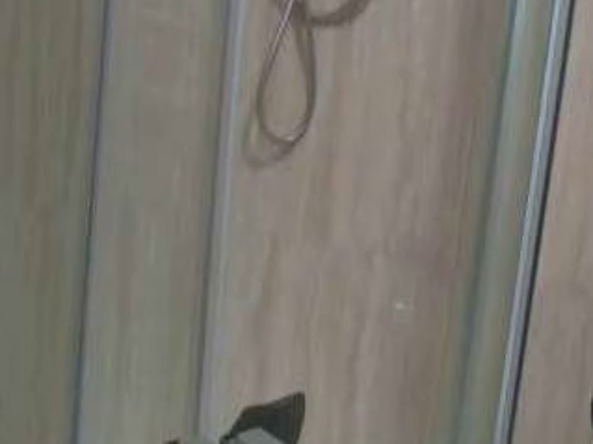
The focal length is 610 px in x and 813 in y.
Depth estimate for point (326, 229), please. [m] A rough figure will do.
~1.3 m
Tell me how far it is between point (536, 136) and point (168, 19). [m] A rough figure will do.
~0.8 m
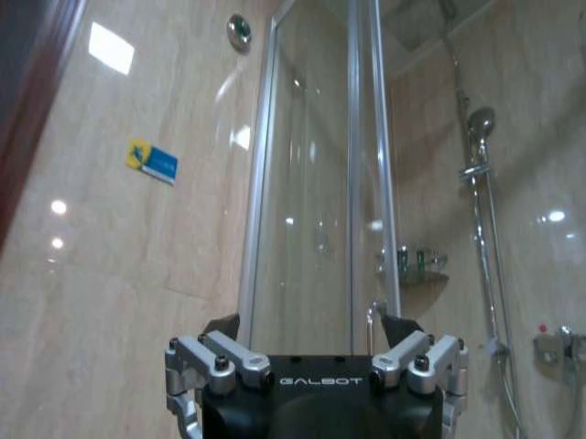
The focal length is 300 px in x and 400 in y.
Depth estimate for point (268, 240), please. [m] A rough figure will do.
~0.9 m
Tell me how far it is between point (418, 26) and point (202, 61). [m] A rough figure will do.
~0.9 m
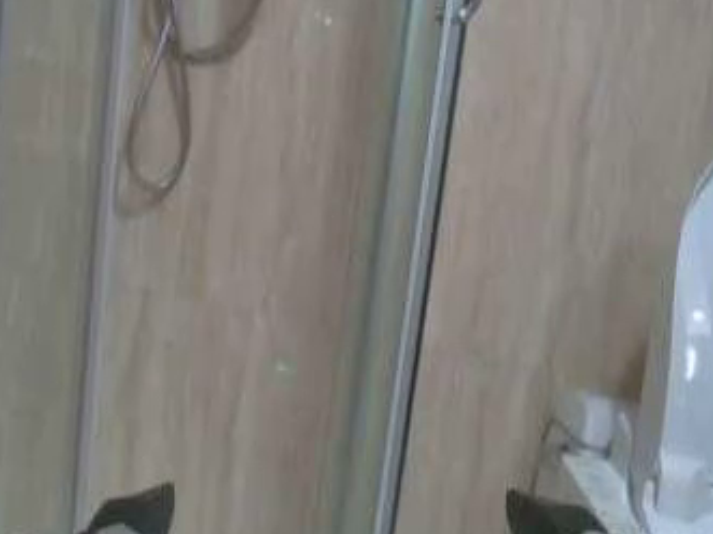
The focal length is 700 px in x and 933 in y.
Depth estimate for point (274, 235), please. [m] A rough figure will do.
~1.4 m
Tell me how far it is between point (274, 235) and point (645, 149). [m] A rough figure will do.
~0.8 m
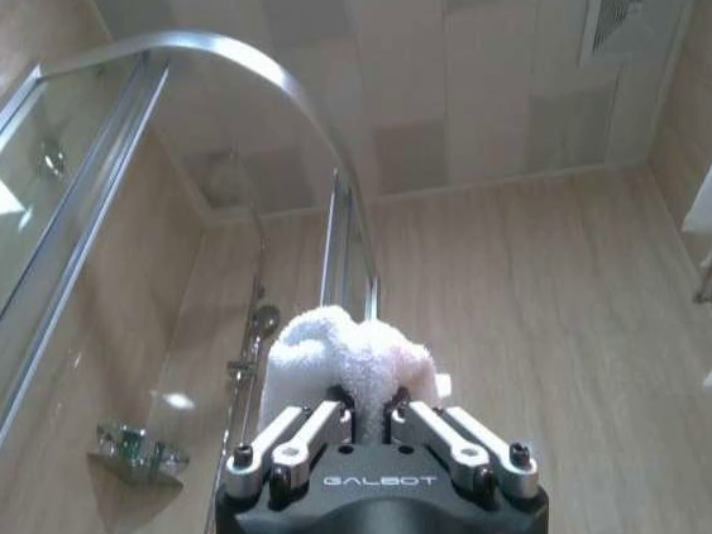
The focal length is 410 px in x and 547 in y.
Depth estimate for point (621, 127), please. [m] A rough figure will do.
~1.6 m
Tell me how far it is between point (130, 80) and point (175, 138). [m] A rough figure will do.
~0.7 m
